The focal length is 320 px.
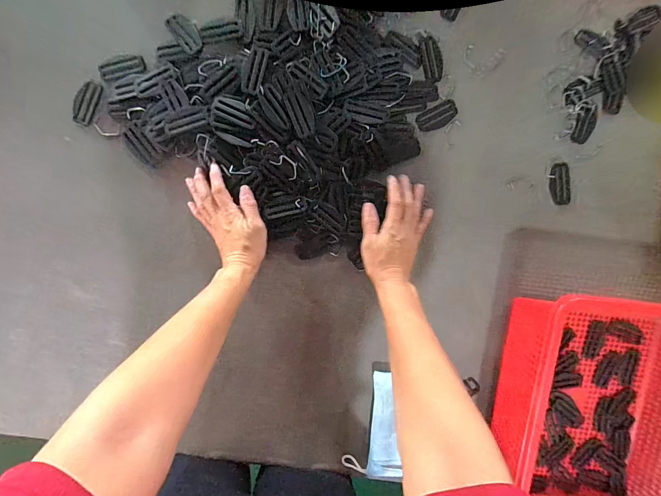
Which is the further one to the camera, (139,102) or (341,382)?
(341,382)

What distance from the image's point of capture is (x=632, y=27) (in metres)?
0.452

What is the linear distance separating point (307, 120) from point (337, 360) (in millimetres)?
354

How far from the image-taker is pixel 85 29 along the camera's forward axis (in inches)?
17.07

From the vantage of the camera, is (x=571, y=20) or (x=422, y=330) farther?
(x=571, y=20)

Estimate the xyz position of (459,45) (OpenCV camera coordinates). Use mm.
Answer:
(179, -281, 448)

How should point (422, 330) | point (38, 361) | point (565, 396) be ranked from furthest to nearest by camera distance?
1. point (565, 396)
2. point (38, 361)
3. point (422, 330)

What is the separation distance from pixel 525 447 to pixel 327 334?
0.924 ft

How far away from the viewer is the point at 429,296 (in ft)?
1.571

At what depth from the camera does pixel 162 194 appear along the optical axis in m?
0.460

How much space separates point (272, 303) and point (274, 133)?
24.0cm

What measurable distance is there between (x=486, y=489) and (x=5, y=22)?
723 millimetres

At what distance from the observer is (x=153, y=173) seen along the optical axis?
455 mm

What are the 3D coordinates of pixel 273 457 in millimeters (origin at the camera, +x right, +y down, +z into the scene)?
(-90, 328, 508)

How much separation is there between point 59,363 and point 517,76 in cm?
77.3

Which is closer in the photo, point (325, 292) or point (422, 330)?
point (422, 330)

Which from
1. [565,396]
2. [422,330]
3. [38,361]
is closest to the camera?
[422,330]

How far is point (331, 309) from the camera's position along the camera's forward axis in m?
0.490

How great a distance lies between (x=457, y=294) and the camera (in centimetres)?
47.4

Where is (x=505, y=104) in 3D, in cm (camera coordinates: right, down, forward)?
(25.1, -20.6, 46.4)

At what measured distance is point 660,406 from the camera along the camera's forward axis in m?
0.499

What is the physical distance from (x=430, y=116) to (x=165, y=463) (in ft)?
1.583

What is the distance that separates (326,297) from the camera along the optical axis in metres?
0.488
